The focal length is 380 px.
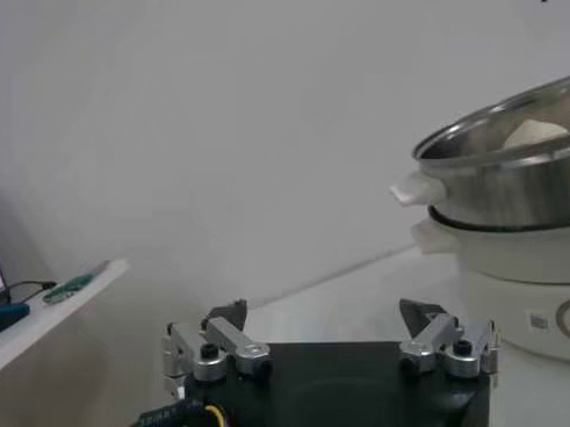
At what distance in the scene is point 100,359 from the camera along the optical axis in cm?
85.0

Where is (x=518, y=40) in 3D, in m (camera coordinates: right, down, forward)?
(0.401, -0.298, 0.631)

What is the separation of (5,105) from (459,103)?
0.833 metres

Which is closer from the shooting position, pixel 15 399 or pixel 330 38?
pixel 330 38

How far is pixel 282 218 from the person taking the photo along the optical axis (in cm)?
74.2

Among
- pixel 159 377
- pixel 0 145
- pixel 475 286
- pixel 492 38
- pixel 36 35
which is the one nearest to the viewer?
pixel 475 286

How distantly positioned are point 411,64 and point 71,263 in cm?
76.6

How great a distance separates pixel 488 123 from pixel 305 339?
0.401 meters

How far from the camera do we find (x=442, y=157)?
46.9 cm

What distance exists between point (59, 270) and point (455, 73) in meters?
0.858

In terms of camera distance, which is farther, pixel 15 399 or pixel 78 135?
pixel 15 399

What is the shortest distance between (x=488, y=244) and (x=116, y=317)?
2.460 ft

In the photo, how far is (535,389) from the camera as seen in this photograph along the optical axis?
33.1 centimetres

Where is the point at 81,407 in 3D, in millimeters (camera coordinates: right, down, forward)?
(-464, 445, 886)

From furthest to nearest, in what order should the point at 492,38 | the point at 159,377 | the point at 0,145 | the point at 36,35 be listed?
the point at 159,377 > the point at 0,145 > the point at 36,35 > the point at 492,38

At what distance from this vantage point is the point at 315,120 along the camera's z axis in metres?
0.693

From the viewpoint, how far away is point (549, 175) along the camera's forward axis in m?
0.278

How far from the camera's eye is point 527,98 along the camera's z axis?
0.485 metres

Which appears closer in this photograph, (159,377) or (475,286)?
(475,286)

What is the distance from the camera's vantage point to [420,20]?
63.8 centimetres

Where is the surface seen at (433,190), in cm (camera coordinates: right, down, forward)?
(14.9, -2.3, 37.5)

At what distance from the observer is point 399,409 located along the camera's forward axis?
12.8 centimetres

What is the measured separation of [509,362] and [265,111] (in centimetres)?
53.6
